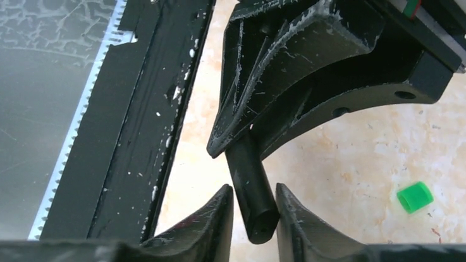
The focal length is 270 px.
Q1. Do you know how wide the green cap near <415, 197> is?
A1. Around 0.035 m

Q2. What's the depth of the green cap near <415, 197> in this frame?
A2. Around 0.305 m

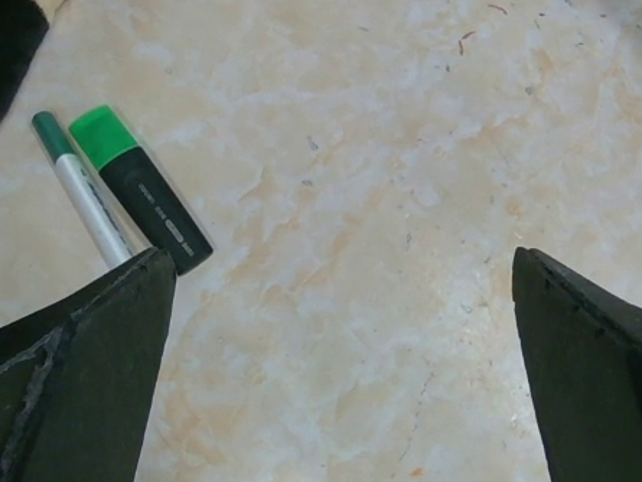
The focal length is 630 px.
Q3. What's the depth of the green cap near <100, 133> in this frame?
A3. Around 0.344 m

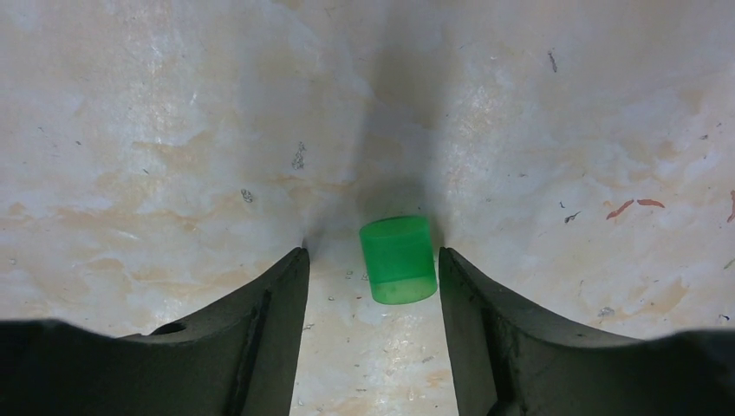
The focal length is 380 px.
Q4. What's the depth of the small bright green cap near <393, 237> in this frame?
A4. Around 0.138 m

